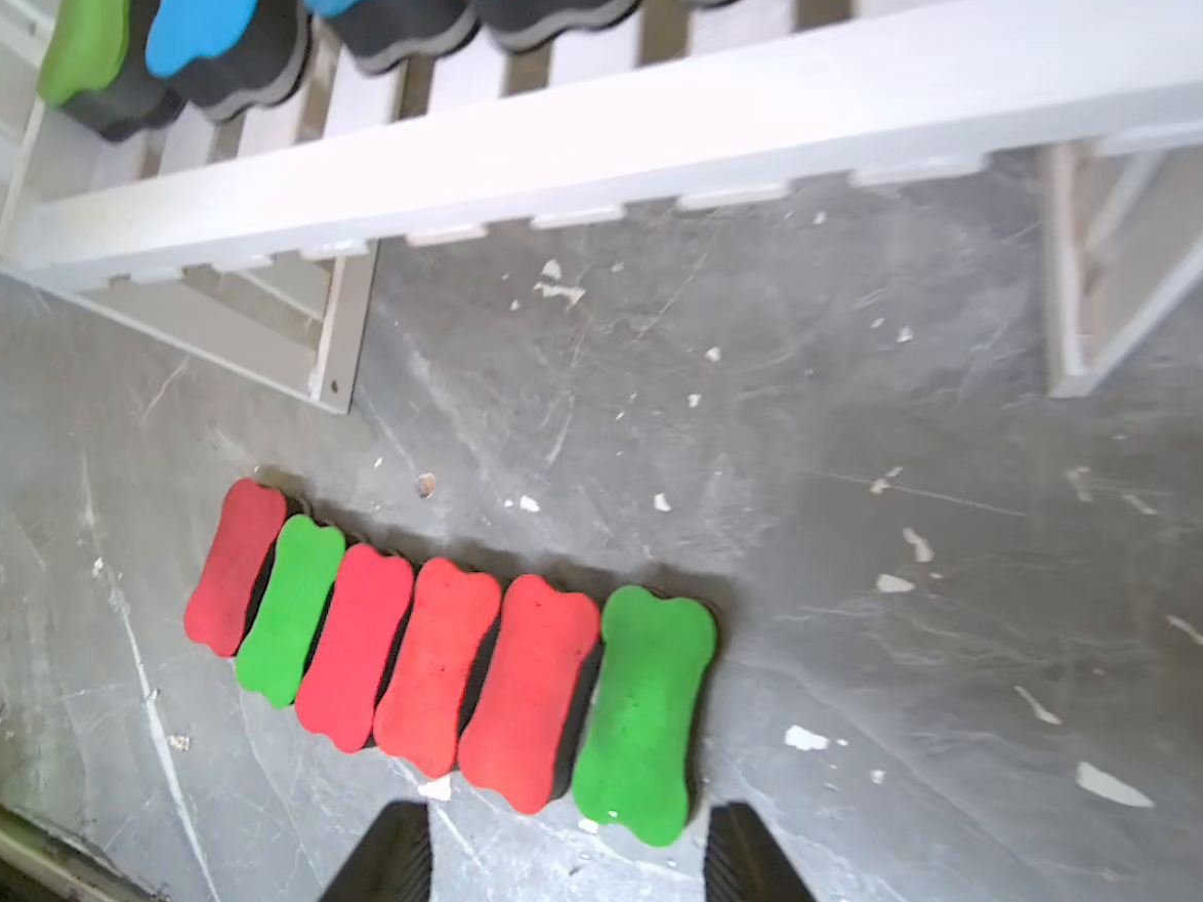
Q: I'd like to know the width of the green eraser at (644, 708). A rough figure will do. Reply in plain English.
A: Maybe 34 mm.
